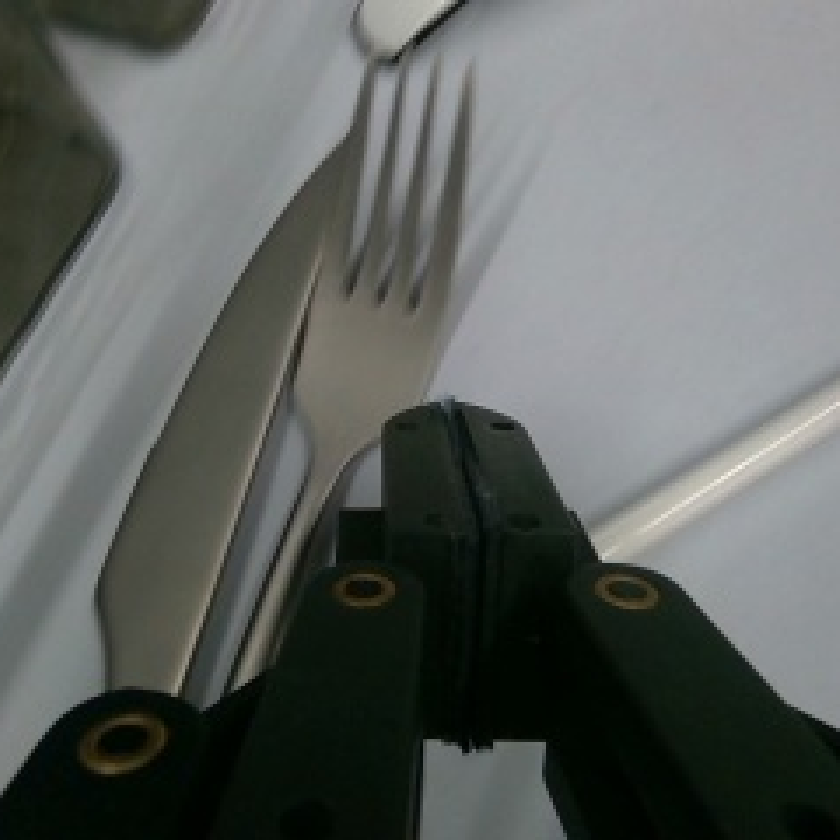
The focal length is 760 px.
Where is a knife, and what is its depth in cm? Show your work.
Pixel: (176, 530)
Opposite edges: (180, 401), (266, 429)
Size in pixels = √((266 − 180)² + (429 − 401)²) = 90 px
Real size ≈ 1.6 cm
Distance = focal length × real size ÷ size in pixels = 760 × 1.6 ÷ 90 = 13.5 cm
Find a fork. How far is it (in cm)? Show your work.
Pixel: (372, 323)
Opposite edges: (299, 370), (422, 397)
Size in pixels = √((422 − 299)² + (397 − 370)²) = 126 px
Real size ≈ 2.2 cm
Distance = focal length × real size ÷ size in pixels = 760 × 2.2 ÷ 126 = 13.3 cm
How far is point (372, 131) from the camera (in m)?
0.148
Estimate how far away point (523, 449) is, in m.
0.093
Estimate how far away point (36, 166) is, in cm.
12.8
